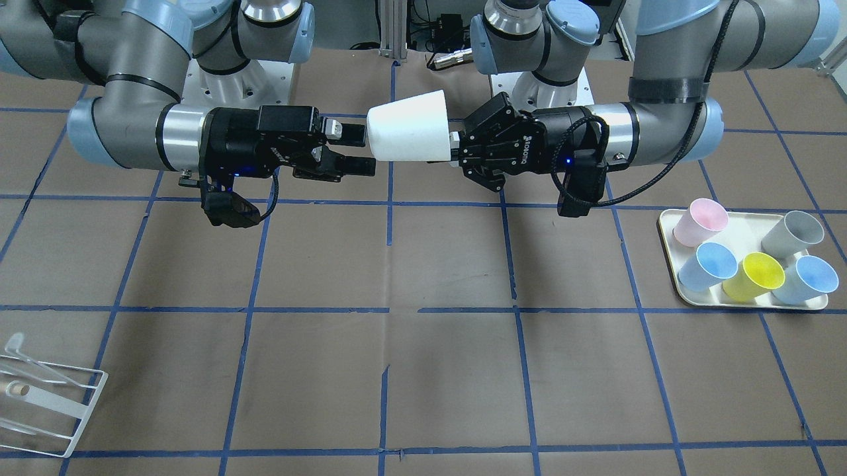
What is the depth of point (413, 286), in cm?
87.4
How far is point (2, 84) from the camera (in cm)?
108.5
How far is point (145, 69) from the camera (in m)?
0.502
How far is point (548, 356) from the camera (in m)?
0.825
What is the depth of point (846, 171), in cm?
107.1
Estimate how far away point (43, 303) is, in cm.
82.9
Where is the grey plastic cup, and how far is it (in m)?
(791, 236), 0.892 m
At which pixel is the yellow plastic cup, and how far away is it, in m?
(759, 272), 0.873 m
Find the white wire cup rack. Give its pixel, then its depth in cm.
(90, 395), 74.6 cm
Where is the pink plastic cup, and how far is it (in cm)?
(704, 217), 93.5 cm
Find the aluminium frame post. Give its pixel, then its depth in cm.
(392, 13), 109.2 cm
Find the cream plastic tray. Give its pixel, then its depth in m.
(675, 252), 0.938 m
